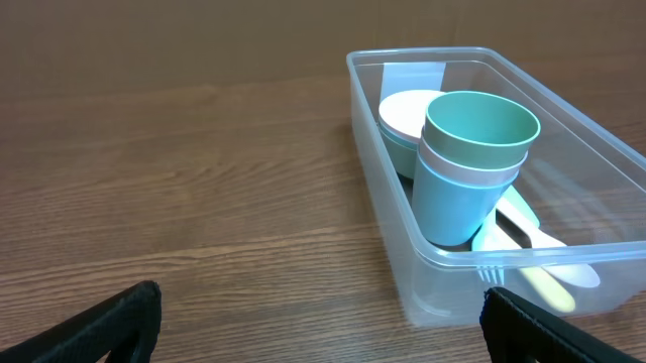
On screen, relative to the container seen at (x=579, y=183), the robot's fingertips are lower.
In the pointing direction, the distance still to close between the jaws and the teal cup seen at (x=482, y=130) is 18.5 cm.
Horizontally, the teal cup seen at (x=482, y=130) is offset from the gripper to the right.
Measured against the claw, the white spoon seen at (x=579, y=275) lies right.
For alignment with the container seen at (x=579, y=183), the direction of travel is right.
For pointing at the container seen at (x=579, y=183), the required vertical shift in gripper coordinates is down.
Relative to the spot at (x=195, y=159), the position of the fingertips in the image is lower.
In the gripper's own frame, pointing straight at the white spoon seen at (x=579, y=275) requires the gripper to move down.
